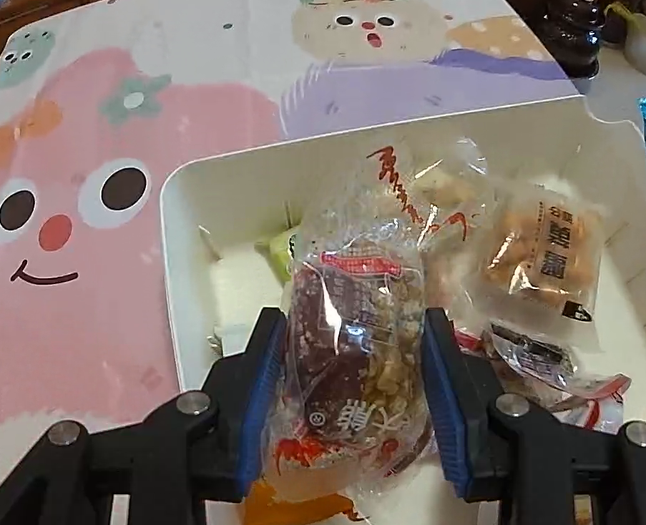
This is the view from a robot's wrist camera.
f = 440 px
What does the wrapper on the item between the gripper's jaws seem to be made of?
It seems to be made of thin, clear plastic.

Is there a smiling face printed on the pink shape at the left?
Yes, there is.

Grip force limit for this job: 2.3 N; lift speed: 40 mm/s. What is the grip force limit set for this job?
2.3 N

Depth estimate for the spot at (11,385), please.
Roughly 255 mm from the viewpoint.

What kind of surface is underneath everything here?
It is a surface covered with a colourful cartoon-print cover.

How far into the scene is the spot at (107,288), counting from the camera?
Close to 290 mm.

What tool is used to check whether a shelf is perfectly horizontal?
A spirit level.

what is distance of the spot at (242,5) to the camera
Its depth is about 431 mm.

Quick one: depth of the table @ (177,63)?
390 mm or so.

